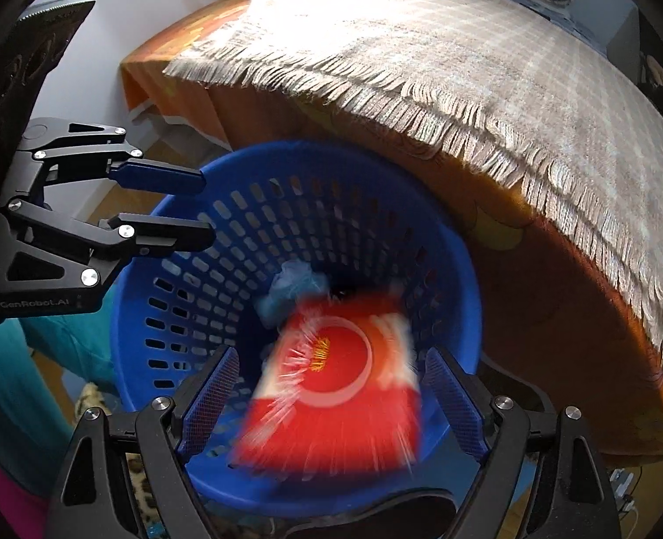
> quick check: the fringed checked blanket at x=490, y=70 or the blue perforated plastic basket at x=197, y=289 closer to cam?
fringed checked blanket
> Distance of the surface at x=413, y=217 from the lens in mm? A rough figure will do. Digits only.
155
> Distance of the surface at x=508, y=164 from the lens in mm? A rough figure will do. Digits only.
96
> Tell me which of the orange sheet at x=533, y=267 and the surface at x=184, y=266 is more distant from the lens.
surface at x=184, y=266
> Estimate the camera's range to the surface at x=476, y=151. I need it in mm. A rough figure will do. Digits only.
100
> From where this photo was taken, how far away is the surface at x=421, y=435 in mm? A rough figure will do. Digits only.
107
> Report the depth difference of the surface at x=150, y=289 with respect to the surface at x=109, y=228. I need it in mm. A rough figure will do. Digits only.
101
> I need the actual distance from the orange sheet at x=533, y=267 to the blue perforated plastic basket at x=197, y=289, not the on-screen one. I need it in mm. A rough figure will do. Digits only.
269
